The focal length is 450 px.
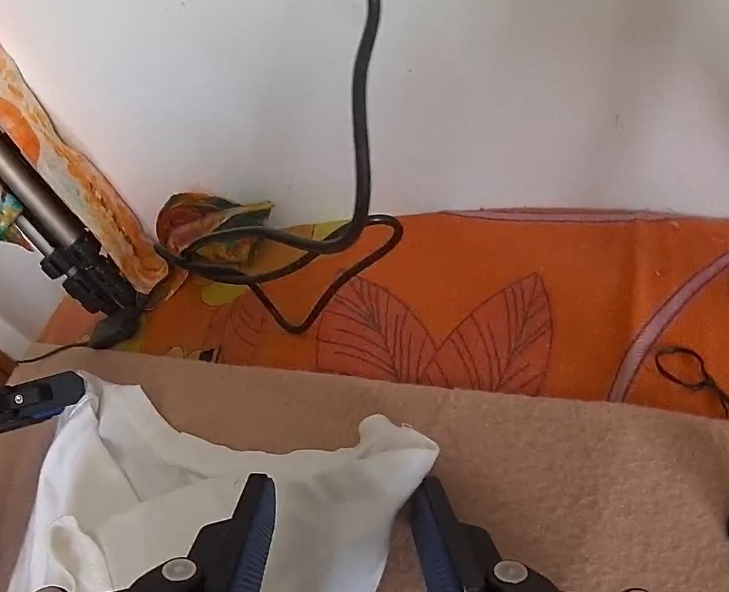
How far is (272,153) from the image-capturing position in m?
0.201

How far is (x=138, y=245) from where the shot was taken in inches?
11.01

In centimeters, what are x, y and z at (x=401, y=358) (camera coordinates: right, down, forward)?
(1.3, 2.2, 15.5)

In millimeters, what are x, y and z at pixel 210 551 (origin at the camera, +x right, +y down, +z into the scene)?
(-30, 49, 74)

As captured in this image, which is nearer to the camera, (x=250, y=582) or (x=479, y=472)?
(x=250, y=582)

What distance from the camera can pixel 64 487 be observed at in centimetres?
17.2

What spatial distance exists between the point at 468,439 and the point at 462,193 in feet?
0.337

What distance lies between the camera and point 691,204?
13.1cm

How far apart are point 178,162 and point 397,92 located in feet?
0.444

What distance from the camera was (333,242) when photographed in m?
0.212

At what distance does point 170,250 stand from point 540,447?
24.0 centimetres

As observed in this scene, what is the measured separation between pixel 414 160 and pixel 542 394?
104 millimetres

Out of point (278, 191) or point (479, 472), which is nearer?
point (479, 472)

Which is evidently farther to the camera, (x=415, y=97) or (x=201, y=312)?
(x=201, y=312)

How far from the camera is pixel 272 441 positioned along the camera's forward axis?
0.502ft

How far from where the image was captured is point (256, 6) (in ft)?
0.445

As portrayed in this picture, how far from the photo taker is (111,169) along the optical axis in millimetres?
251
